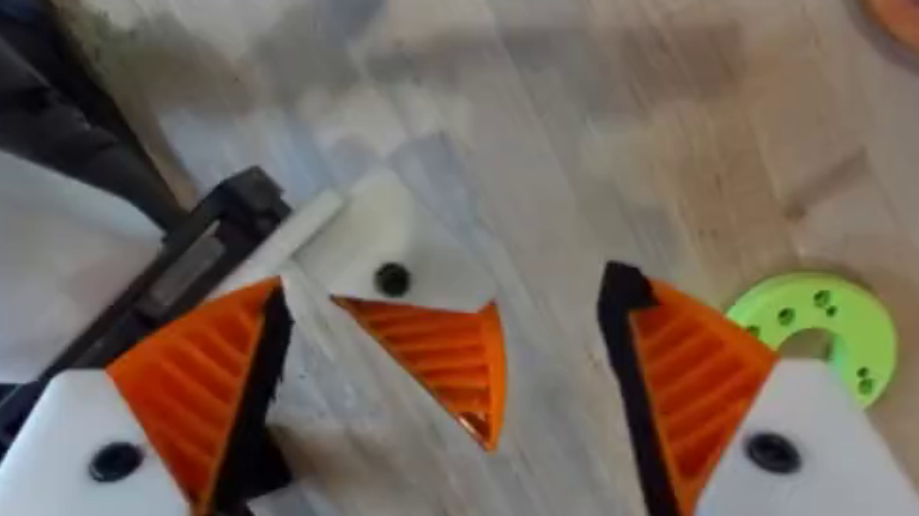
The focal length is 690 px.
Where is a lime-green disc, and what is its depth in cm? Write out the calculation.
Location: (817, 321)
Edges: (761, 281), (894, 367)
Apparent size = √((894 - 761)² + (367 - 281)²) = 158 px
Physical size ≈ 8.2 cm
Depth = focal length · physical size / apparent size = 690 · 8.2 / 158 = 35.8 cm
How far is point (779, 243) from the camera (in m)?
0.37
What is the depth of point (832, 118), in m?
0.35
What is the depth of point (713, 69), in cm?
34.9
